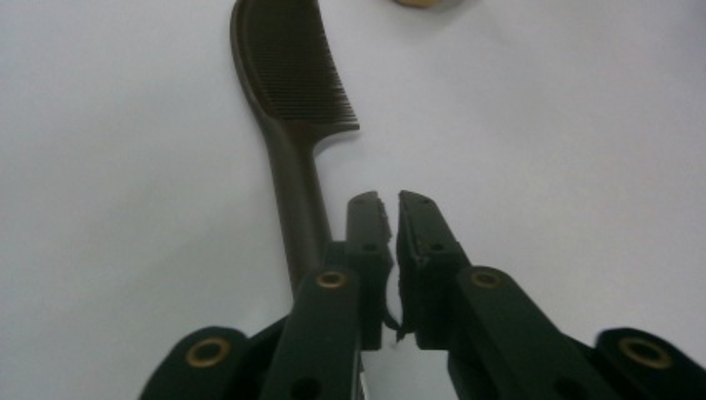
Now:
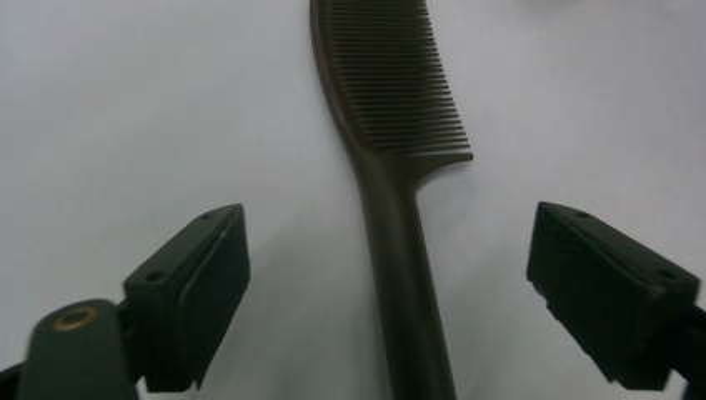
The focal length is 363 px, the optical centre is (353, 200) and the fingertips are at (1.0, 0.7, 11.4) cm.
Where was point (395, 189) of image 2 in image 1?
[295, 145]
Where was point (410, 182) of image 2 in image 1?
[308, 143]
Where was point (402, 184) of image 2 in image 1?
[301, 144]
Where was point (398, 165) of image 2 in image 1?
[298, 130]
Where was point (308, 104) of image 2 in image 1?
[228, 91]
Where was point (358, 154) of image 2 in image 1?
[265, 120]
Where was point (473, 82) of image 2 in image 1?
[362, 78]
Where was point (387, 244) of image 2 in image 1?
[289, 187]
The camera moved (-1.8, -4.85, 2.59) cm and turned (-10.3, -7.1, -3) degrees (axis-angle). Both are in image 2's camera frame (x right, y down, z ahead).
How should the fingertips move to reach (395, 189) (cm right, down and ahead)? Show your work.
Same point in image 1: (295, 145)
Lens distortion: small
Without the rotation = (295, 145) rotated by (10.3, 7.1, 3) degrees = (344, 75)
Disparity in y = 75 − 189 = -114 px
Pixels from centre = 75 − 200 = -125 px
Depth = (focal length × move down − pixels from centre × move ahead) / disparity = (363 × (-4.85) − (-125) × 2.59) / (-114) = (-1760.55 − (-323.75)) / (-114) = -1436.8 / (-114) = 12.6 cm
Right of the camera = (x − centre x) × depth / focal length = (395 − 353) × 12.6 / 363 = 1.5 cm
Down from the camera = (y − centre y) × depth / focal length = (189 − 200) × 12.6 / 363 = -0.4 cm
From the fingertips = (right, down, depth) − fingertips = (1.5, -0.4, 12.6) − (1.0, 0.7, 11.4) = (0.5, -1.1, 1.2) cm
Would closing now pinch that exact spot? no
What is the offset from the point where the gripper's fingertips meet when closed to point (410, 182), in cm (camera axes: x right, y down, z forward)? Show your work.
Same point in image 1: (308, 143)
Lens distortion: small
Without the rotation = (308, 143) rotated by (10.3, 7.1, 3) degrees = (357, 73)
Disparity in y = 73 − 182 = -109 px
Pixels from centre = 73 − 200 = -127 px
Depth = (focal length × move down − pixels from centre × move ahead) / disparity = (363 × (-4.85) − (-127) × 2.59) / (-109) = (-1760.55 − (-328.93)) / (-109) = -1431.62 / (-109) = 13.1 cm
Right of the camera = (x − centre x) × depth / focal length = (410 − 353) × 13.1 / 363 = 2.1 cm
Down from the camera = (y − centre y) × depth / focal length = (182 − 200) × 13.1 / 363 = -0.6 cm
From the fingertips = (right, down, depth) − fingertips = (2.1, -0.6, 13.1) − (1.0, 0.7, 11.4) = (1.1, -1.3, 1.7) cm
Would closing now pinch that exact spot? no
